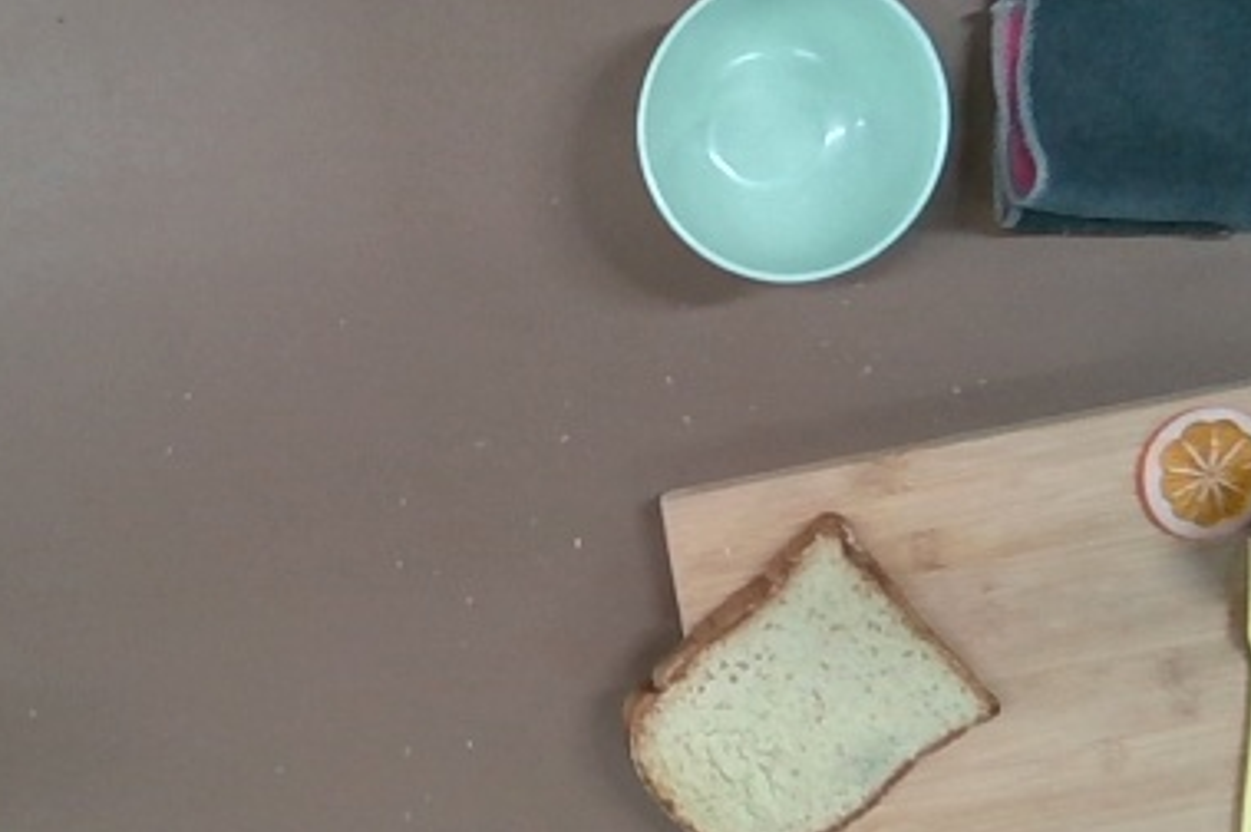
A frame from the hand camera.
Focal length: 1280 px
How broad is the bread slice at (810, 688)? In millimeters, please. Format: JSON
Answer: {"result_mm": 140}
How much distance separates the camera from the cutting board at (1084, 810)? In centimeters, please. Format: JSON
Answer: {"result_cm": 58.1}
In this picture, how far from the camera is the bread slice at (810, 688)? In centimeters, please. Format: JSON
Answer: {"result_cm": 55.4}
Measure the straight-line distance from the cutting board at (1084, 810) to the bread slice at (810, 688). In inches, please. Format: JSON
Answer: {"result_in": 5.9}
